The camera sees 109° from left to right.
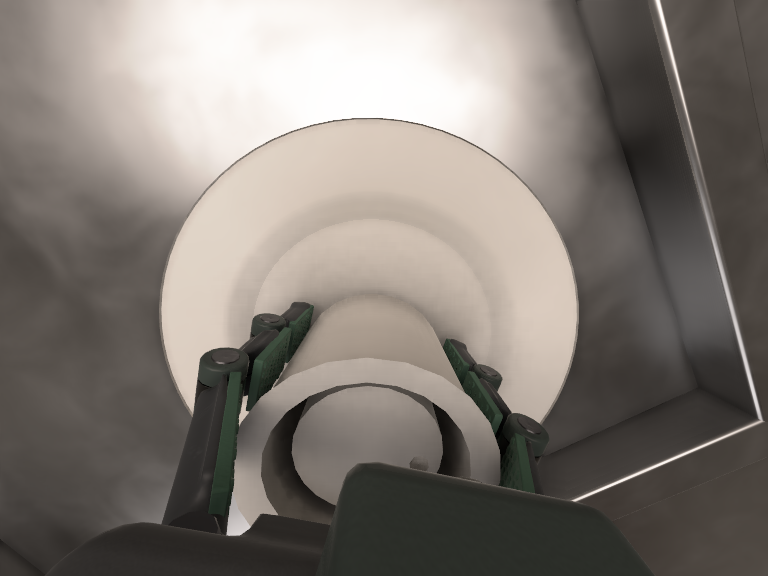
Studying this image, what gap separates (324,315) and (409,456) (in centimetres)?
8.4

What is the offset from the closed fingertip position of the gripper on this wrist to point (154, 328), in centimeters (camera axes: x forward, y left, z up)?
(1.7, 14.9, 1.0)

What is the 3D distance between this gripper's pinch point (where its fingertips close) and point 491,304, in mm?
79

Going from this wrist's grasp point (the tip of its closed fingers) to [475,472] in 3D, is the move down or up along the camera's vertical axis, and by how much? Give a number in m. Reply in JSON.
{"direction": "down", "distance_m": 0.030}

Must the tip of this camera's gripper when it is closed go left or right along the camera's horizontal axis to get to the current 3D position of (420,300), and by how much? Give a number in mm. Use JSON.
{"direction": "right", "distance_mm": 28}

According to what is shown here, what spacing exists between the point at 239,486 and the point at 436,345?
0.094m

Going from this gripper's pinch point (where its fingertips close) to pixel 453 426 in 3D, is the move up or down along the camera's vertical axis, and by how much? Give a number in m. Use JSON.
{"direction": "down", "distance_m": 0.025}

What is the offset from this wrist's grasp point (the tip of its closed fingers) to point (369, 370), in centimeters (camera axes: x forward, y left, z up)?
(-8.0, 0.0, 1.1)

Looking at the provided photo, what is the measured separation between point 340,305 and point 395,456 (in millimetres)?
82

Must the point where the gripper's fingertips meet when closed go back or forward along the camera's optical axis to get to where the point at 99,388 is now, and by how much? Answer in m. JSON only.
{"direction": "forward", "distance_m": 0.027}

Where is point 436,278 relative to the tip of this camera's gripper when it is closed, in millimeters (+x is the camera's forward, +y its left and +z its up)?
(7, -38, 43)

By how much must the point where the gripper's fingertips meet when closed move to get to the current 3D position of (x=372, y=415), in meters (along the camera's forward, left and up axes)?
(-0.063, 0.000, -0.011)

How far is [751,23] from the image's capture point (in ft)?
0.487

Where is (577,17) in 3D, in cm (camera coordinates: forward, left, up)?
(14.6, -10.2, 14.3)

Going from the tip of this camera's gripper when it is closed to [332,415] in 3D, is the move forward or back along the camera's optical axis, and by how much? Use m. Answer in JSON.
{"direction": "back", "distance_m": 0.063}

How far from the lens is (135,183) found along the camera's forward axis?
0.532ft

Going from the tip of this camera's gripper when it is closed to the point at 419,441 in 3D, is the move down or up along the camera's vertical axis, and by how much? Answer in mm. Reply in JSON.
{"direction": "down", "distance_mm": 23}

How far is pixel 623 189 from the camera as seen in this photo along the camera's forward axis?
0.168 meters

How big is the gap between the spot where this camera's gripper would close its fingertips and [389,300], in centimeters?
3.1

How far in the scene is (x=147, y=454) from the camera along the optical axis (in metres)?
0.210
